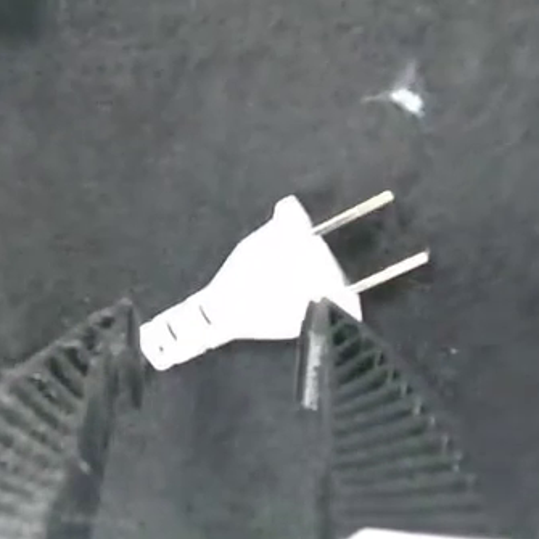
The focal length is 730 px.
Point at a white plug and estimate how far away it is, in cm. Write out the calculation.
Pixel: (283, 267)
Edges: (262, 226), (295, 337)
Apparent size = sqrt((295 - 262)**2 + (337 - 226)**2) = 116 px
Physical size ~ 2.1 cm
Depth = focal length * physical size / apparent size = 730 * 2.1 / 116 = 13.2 cm
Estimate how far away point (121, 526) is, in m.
0.15
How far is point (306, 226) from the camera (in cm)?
12.8
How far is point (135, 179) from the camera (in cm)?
13.4
